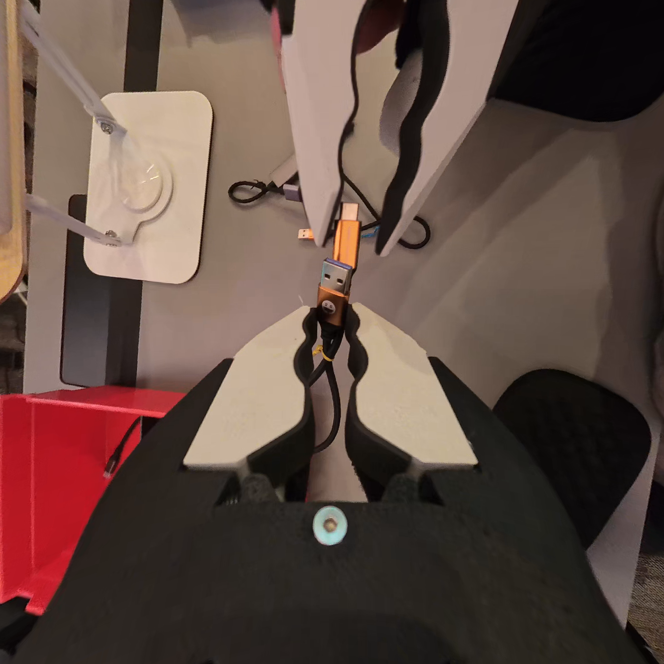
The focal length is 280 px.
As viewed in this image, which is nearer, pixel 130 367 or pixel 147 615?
pixel 147 615

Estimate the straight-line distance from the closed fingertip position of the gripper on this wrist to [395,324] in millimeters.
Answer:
174

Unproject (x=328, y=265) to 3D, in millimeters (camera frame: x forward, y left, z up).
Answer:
(114, 1, 27)

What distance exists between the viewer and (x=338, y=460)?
1.045 feet

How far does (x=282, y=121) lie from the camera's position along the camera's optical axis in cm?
31.5

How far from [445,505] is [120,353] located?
43.1 centimetres

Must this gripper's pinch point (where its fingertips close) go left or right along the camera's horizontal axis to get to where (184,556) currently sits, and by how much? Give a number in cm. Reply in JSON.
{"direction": "left", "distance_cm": 2.4}

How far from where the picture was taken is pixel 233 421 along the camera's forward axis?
0.072 meters

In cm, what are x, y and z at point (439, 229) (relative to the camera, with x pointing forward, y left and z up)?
(29.0, -11.2, 10.7)

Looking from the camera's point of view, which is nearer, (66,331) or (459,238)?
(459,238)

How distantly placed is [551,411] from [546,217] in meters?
0.187

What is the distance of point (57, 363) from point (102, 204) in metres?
0.224

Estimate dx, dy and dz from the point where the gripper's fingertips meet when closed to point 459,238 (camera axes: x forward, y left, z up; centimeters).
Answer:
(14.5, -13.1, 8.6)

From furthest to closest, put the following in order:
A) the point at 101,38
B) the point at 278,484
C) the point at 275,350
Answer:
1. the point at 101,38
2. the point at 275,350
3. the point at 278,484

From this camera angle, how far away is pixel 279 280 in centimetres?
32.3

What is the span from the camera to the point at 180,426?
0.232ft

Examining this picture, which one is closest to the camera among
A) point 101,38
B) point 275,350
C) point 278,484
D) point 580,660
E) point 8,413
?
point 580,660

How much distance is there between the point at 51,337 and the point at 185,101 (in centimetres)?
35.6

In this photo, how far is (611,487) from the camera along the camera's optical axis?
254 mm

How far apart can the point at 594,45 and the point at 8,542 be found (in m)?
0.726

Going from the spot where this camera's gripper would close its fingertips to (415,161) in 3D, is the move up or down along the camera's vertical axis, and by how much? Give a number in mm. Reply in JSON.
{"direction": "up", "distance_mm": 54}

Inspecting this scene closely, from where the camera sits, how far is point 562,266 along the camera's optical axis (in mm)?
271

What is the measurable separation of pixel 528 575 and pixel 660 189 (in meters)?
0.381

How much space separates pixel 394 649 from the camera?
0.121ft

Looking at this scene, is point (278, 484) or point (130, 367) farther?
point (130, 367)

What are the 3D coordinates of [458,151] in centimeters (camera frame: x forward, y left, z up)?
(28.4, -12.9, 18.4)

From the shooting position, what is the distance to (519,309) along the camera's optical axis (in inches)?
11.00
